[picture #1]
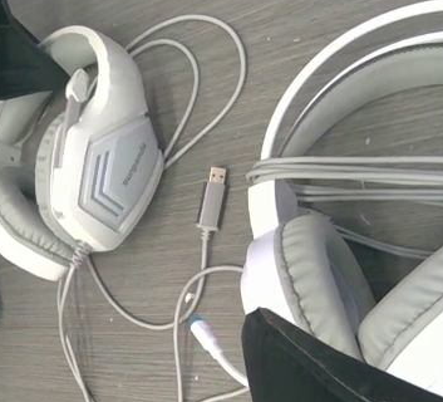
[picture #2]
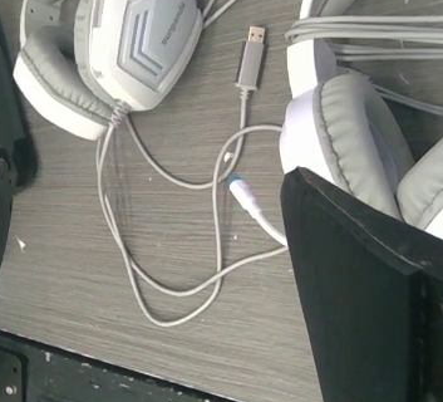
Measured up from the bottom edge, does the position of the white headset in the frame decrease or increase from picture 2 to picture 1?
decrease
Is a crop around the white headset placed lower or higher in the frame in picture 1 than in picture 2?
lower
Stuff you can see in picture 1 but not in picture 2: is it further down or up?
up
